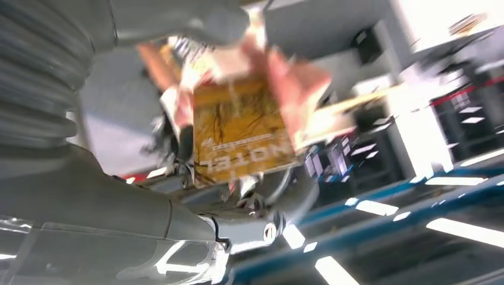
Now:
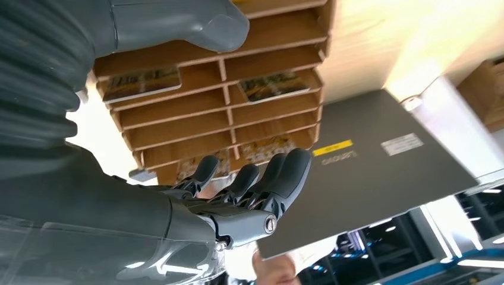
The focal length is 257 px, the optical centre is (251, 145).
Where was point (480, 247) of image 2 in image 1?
[451, 168]
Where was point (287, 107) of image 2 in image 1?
out of view
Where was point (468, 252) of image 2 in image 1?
[438, 172]
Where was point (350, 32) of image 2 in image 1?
out of view
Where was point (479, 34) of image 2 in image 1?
out of view
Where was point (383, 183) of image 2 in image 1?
out of view
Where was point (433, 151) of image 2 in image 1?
out of view
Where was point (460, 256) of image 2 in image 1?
[431, 175]
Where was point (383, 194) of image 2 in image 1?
out of view
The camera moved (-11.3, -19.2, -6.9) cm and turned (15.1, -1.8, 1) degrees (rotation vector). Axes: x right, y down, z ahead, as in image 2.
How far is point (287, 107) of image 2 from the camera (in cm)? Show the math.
Same point in image 1: out of view, so can't triangulate
Depth ≈ 27.8 cm
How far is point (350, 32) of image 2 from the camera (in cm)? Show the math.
Same point in image 1: out of view, so can't triangulate
Depth ≈ 36.0 cm
